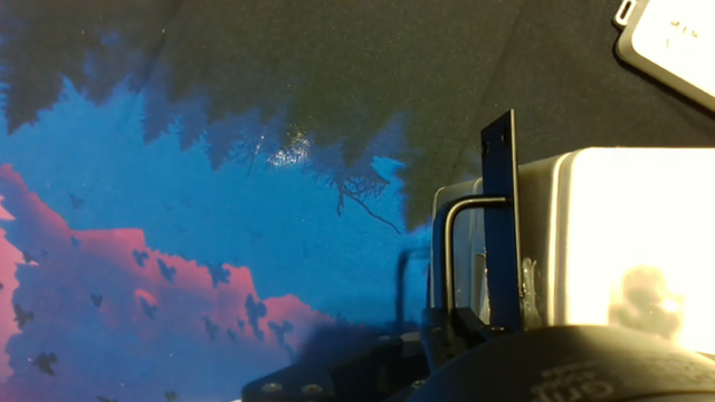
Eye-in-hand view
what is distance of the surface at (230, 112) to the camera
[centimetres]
36.0 cm
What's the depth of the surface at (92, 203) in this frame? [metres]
0.347 m
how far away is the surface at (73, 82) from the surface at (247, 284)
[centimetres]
18.3 cm
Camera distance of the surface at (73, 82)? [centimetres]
34.7 cm
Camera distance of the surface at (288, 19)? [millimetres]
366 mm
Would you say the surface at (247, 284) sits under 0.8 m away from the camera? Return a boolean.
True
